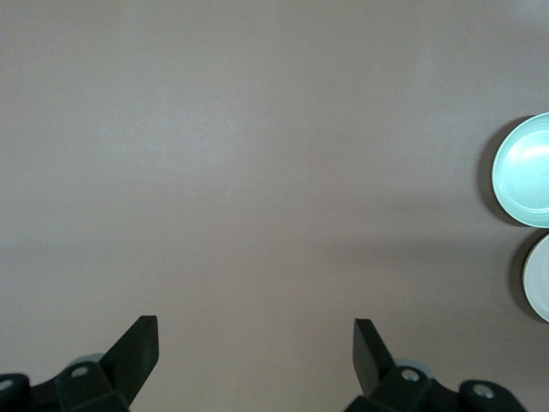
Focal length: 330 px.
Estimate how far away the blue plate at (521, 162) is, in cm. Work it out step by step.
True size ~ 16.7 cm
Opposite edges: (520, 124), (520, 221)
Size in the image = 221 - 124 = 97 px
Distance from the camera = focal length * true size / size in the image = 330 * 16.7 / 97 = 56.8 cm
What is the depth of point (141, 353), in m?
0.133
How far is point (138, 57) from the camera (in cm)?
59.5
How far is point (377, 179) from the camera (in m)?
0.605
